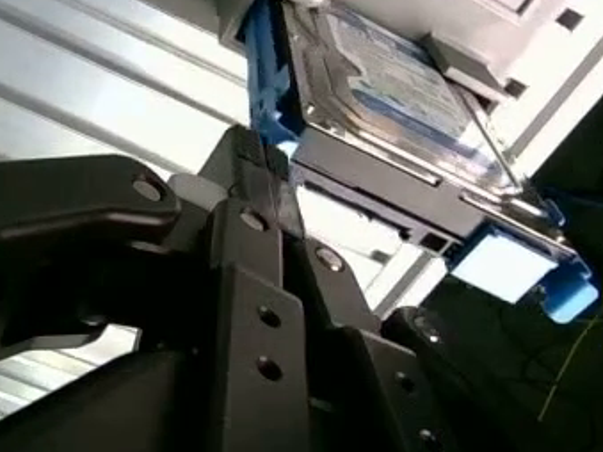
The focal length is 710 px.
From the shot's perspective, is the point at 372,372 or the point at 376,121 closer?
the point at 372,372

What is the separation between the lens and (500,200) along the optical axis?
0.232 m

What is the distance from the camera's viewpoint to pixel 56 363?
1.495 feet

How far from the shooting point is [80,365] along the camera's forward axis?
0.459 metres

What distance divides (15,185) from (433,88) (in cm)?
22.6

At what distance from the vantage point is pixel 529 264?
0.232 meters

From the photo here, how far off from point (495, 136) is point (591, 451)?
1764 millimetres

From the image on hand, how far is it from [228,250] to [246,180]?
0.039 m

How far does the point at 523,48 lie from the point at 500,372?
1.419m

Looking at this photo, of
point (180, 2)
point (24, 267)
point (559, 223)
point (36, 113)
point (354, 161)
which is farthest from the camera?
point (36, 113)

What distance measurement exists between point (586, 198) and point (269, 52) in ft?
4.108

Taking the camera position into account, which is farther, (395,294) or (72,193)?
(395,294)

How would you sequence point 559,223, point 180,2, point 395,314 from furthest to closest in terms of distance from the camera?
point 180,2 → point 559,223 → point 395,314

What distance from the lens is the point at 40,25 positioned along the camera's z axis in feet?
1.082

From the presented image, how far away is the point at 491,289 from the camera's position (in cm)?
23.7

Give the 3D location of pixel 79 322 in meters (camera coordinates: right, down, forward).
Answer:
(-0.034, 0.015, 0.104)

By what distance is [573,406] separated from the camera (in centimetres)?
173.3

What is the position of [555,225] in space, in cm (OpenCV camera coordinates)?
(8.3, 0.0, 24.5)

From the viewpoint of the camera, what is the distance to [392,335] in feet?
0.407

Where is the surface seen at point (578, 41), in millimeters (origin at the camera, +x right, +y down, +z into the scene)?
(134, -90, 364)

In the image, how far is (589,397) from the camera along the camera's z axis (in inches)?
67.80

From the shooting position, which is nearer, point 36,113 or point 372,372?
point 372,372

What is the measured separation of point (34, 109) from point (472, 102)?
215mm
